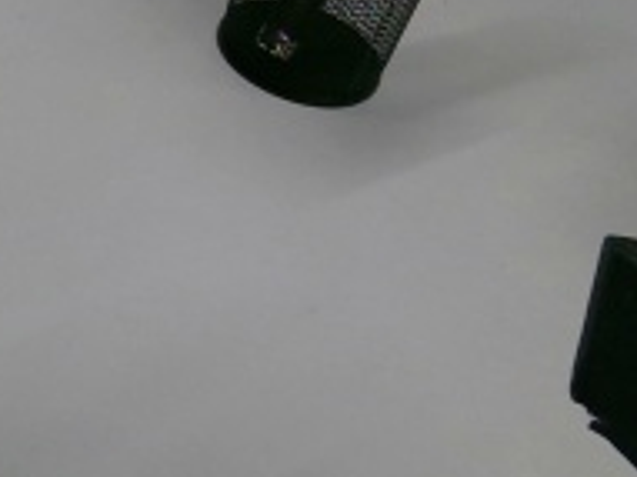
More than 0.1m between the camera and the spot at pixel (228, 398)? -> Yes
is the spot at pixel (445, 85) more distant from the lens than the spot at pixel (365, 1) -> Yes
i need the depth for the spot at pixel (155, 78)
Measure in m. Roughly is fine. Tell me briefly. -> Estimated at 0.32m.
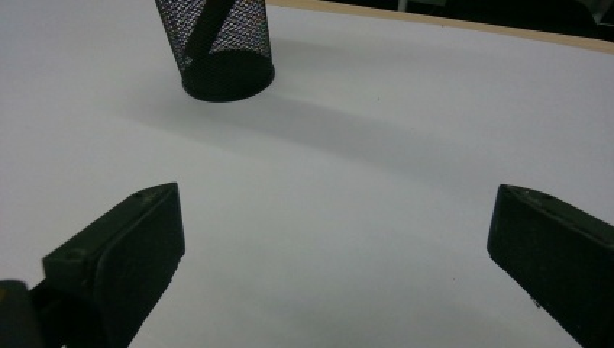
More than 0.4m between the camera and the spot at pixel (49, 141)? -> No
is the spot at pixel (277, 260) more distant from the lens than the spot at pixel (106, 128) -> No
i need the depth for the spot at pixel (16, 103)
Measure in m. Roughly is fine. Tell me briefly. -> Estimated at 0.27m.
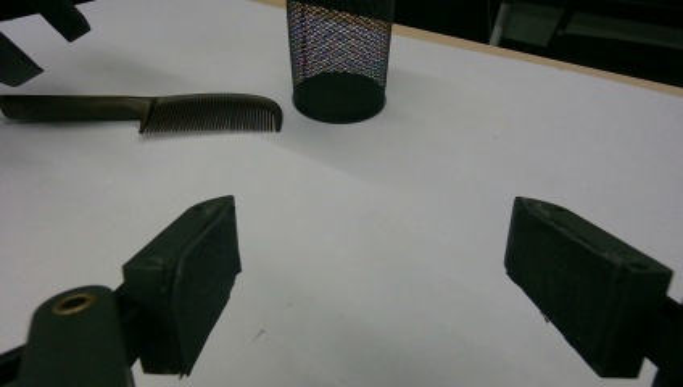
More than 0.077m between the camera and the spot at pixel (33, 258)? -> Yes
is the spot at pixel (600, 42) more distant from the lens than the spot at pixel (227, 305) -> Yes
i need the depth for the spot at pixel (126, 160)
Measure in m. Roughly is fine. Tell me briefly. -> Estimated at 0.25m.
